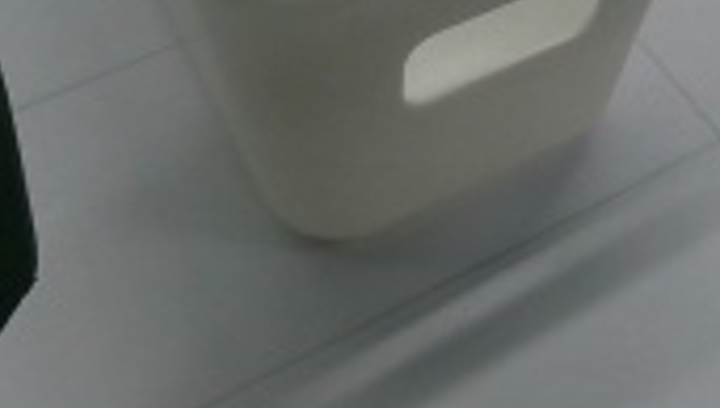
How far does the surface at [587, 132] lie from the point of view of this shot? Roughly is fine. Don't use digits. Two hundred twenty-one millimetres
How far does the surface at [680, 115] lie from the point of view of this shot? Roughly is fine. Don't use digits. Two hundred twenty-two millimetres
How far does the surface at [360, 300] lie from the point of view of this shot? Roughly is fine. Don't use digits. Two hundred four millimetres
